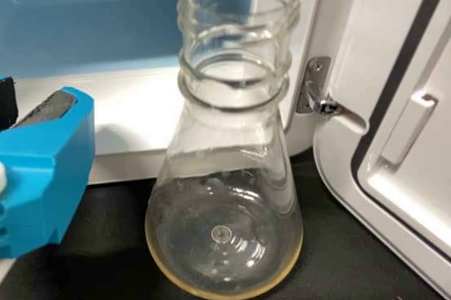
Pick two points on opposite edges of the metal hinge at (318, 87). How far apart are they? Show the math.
Actual size ≈ 2.9 cm
Edges: (318, 57), (318, 113)
Size in pixels = 113 - 57 = 56 px
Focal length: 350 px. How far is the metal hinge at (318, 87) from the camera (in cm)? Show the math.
Distance = focal length × actual size / size in pixels = 350 × 2.9 / 56 = 18.1 cm
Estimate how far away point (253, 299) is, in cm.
17.6
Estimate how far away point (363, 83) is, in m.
0.166
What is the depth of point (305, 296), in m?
0.177
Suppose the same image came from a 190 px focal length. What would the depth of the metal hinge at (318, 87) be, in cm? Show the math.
Distance = focal length × actual size / size in pixels = 190 × 2.9 / 56 = 9.8 cm
